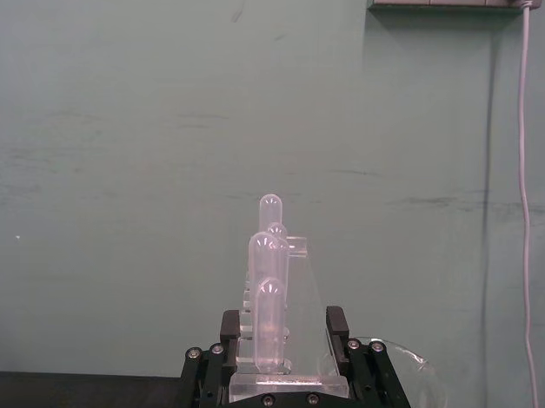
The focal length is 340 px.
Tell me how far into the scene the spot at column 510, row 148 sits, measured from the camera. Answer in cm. 60.3cm
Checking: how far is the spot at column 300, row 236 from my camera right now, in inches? 24.7in
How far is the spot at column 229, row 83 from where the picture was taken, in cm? 56.1cm
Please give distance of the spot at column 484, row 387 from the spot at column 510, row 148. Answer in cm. 52.4cm
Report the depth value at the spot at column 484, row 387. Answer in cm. 74.7cm
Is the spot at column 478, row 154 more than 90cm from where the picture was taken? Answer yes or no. No
